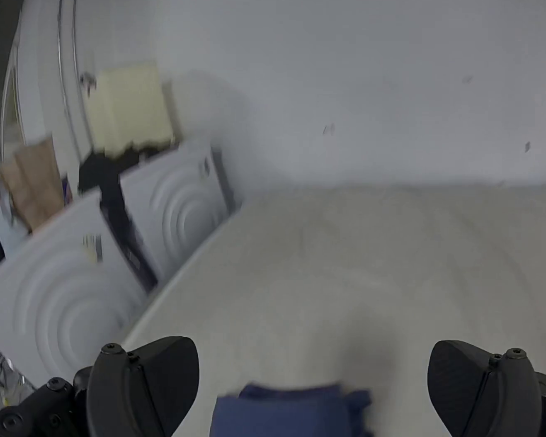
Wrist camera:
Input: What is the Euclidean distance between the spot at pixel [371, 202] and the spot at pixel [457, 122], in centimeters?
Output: 55.2 centimeters
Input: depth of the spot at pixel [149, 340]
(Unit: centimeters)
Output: 49.2 centimeters
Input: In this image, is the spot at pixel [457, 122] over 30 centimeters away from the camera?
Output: Yes
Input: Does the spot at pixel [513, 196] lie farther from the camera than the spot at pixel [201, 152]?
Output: No
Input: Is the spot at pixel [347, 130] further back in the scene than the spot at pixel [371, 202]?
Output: Yes
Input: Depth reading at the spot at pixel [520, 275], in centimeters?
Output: 32.4 centimeters
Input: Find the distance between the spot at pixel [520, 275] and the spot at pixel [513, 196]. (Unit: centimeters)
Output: 51.0 centimeters
